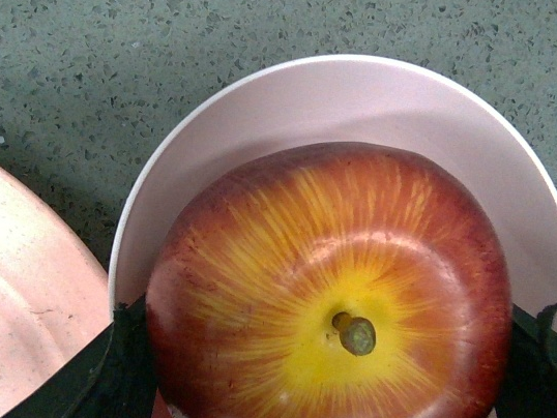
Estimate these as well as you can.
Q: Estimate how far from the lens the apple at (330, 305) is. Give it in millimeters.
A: Roughly 70 millimeters from the viewpoint.
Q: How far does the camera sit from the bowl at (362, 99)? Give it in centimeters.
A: Close to 11.4 centimeters.
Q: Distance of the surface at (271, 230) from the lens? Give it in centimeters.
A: The depth is 7.0 centimeters.
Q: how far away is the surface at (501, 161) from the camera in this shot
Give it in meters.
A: Its depth is about 0.113 meters.
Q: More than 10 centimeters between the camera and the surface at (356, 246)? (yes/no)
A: No
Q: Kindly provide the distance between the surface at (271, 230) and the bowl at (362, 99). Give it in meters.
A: About 0.060 meters apart.
